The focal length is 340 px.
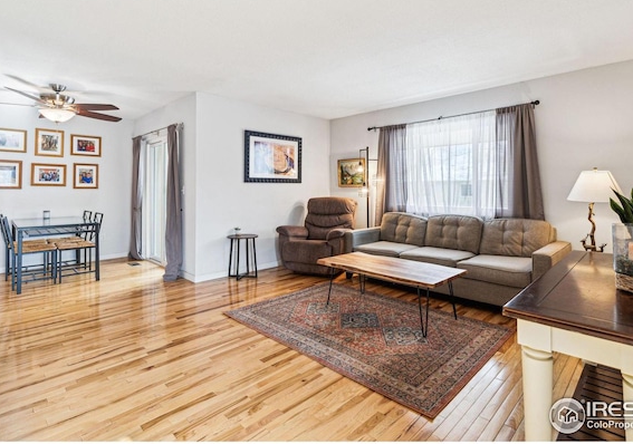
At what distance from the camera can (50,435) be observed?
1.79 meters

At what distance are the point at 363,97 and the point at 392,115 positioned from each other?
0.77 meters

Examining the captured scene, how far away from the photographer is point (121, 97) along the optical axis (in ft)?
15.5

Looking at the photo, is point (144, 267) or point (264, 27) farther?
point (144, 267)

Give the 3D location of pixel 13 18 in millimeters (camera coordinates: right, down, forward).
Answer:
(-2221, -1502, 2562)

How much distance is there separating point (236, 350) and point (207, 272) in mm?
2229

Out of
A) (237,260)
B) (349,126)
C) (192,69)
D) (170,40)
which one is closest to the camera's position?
(170,40)

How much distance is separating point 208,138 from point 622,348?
4535mm

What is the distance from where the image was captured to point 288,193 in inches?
221

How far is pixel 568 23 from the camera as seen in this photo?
8.36 ft

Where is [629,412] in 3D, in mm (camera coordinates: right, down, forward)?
(973, 591, 1029)

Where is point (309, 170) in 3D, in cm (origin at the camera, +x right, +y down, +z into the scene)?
(-11, -91, 590)

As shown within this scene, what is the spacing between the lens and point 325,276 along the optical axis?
4.82 metres

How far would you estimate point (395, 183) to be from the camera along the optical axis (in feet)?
16.8

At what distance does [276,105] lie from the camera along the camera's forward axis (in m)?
5.15

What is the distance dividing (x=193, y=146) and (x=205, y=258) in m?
1.50

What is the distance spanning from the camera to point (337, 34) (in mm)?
2764

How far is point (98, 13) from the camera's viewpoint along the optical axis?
249 centimetres

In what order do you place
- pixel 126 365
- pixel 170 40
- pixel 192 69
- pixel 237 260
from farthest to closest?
pixel 237 260, pixel 192 69, pixel 170 40, pixel 126 365

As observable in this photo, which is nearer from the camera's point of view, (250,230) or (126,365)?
(126,365)

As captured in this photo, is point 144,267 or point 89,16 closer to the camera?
point 89,16

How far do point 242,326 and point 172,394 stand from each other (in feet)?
3.38

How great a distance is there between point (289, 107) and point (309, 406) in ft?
14.4
